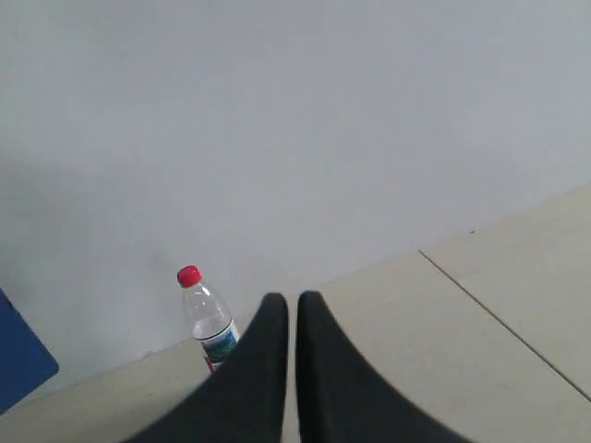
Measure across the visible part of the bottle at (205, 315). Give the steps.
True size ≈ 5.8 cm
Opposite edges: (190, 323), (226, 306)
Size in pixels = sqrt((226 - 190)^2 + (323 - 306)^2) = 40 px
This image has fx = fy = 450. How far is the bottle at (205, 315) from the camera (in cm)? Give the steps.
Depth = focal length * true size / size in pixels = 450 * 5.8 / 40 = 65.2 cm
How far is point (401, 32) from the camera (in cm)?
78.0
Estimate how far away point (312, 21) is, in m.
0.75
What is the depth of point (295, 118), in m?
0.80
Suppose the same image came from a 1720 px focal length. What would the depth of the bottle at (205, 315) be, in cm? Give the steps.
Depth = focal length * true size / size in pixels = 1720 * 5.8 / 40 = 249.4 cm
